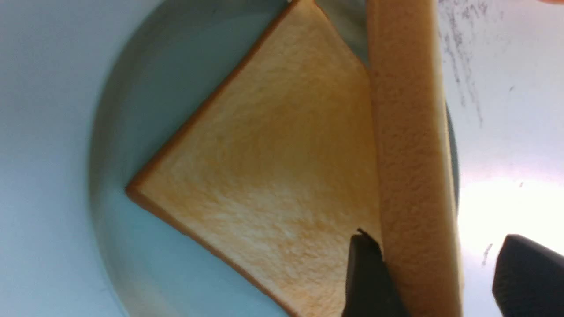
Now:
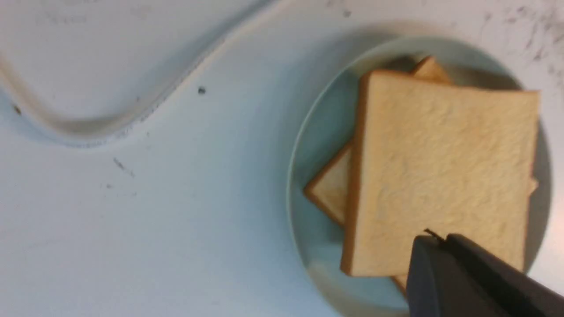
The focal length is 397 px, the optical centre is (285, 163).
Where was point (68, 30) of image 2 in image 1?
out of view
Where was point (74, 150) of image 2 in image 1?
out of view
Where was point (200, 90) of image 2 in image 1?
out of view
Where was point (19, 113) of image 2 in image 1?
out of view
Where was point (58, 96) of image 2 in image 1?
out of view
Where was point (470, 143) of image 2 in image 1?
hidden
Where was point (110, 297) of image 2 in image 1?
out of view
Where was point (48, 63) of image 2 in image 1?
out of view
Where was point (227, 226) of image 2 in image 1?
out of view
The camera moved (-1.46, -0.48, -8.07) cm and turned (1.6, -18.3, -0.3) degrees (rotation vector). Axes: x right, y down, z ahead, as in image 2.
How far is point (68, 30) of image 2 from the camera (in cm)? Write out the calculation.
Match in image 1: out of view, so can't triangulate
Depth by eye ~ 20.4 cm
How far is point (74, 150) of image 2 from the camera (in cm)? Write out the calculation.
Match in image 1: out of view, so can't triangulate
Depth by eye ~ 21.0 cm
